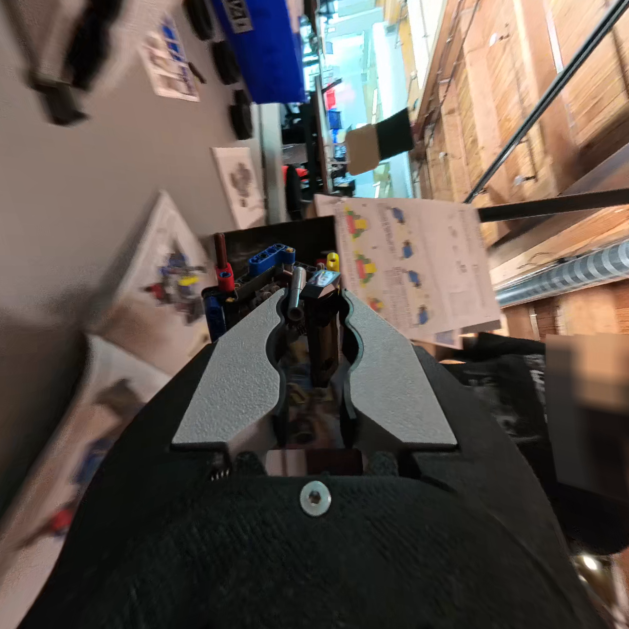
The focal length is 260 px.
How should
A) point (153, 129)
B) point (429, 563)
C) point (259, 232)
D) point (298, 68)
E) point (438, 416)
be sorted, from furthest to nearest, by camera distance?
point (298, 68), point (259, 232), point (153, 129), point (438, 416), point (429, 563)

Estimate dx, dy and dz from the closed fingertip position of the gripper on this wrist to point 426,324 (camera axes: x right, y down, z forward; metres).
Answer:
(0.215, 0.033, 0.353)

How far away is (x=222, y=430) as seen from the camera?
6.5 centimetres

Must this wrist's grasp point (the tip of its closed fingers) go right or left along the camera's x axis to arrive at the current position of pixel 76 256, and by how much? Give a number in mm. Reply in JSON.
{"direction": "left", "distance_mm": 133}

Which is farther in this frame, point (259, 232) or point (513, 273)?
point (513, 273)

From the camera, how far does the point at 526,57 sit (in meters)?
3.10

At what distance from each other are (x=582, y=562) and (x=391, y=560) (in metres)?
5.29

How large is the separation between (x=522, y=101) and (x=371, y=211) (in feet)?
16.42

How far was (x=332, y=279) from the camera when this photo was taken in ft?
0.43

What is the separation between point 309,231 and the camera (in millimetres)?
278

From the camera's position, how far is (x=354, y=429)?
0.238 ft

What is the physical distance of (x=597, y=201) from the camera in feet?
2.56

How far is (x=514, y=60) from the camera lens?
3.69 meters

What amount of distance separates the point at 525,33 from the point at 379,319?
5048mm

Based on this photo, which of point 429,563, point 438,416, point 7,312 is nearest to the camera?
point 429,563

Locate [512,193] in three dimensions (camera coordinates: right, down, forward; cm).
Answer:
(304.6, -186.4, 405.3)

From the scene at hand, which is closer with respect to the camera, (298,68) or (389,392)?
(389,392)

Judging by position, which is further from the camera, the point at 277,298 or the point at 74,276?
the point at 74,276

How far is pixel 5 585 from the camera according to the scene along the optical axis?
0.10 meters

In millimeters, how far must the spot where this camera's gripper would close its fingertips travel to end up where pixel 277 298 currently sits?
38

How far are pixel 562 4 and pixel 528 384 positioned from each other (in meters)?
4.81

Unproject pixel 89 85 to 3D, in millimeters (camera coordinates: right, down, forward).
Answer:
(-83, -84, 97)

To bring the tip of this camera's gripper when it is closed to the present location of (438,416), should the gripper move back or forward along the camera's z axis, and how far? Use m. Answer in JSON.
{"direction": "back", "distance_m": 0.084}

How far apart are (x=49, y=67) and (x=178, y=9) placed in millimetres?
313

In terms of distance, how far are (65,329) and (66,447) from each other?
0.06m

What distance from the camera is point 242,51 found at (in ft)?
1.37

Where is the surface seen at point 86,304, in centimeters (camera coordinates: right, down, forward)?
(-13.0, -0.6, 15.0)
